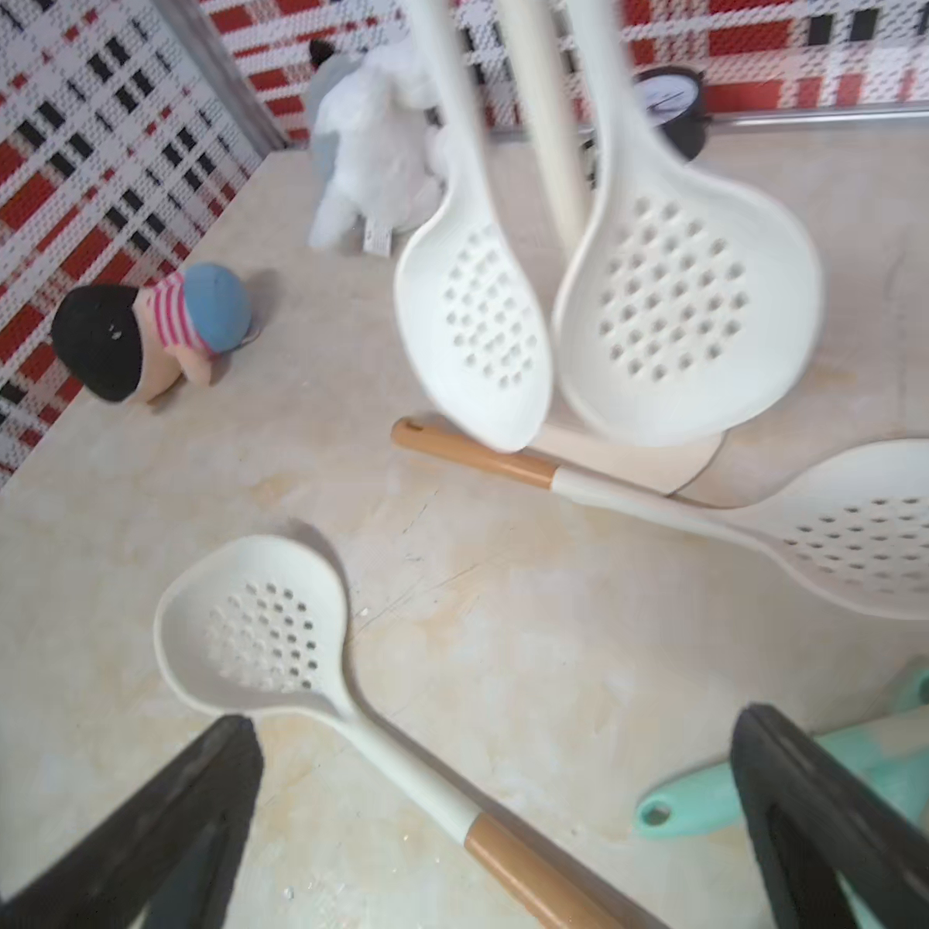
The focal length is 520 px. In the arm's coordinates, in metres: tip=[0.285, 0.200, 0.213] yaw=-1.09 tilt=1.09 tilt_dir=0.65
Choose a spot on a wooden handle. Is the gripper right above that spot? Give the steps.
Wooden handle: pixel (416, 437)
Going straight down, the gripper lands at: (621, 810)
Offset right in the picture: about -0.110 m
Offset up in the picture: about 0.206 m
Picture right, in the arm's axes = (cos(yaw), sin(yaw)) = (cos(-1.09), sin(-1.09)) = (0.462, -0.887)
Picture up, in the arm's axes = (-sin(yaw), cos(yaw)) = (0.887, 0.462)
Move = offset right * picture right + offset up * picture up = -0.110 * (0.462, -0.887) + 0.206 * (0.887, 0.462) = (0.132, 0.193) m
Target = tip + move = (0.285, 0.200) + (0.132, 0.193) = (0.417, 0.393) m
Length of the move = sqrt(0.132^2 + 0.193^2) = 0.234 m
Lined up (within 0.02 m)? 0.234 >= 0.02, so no
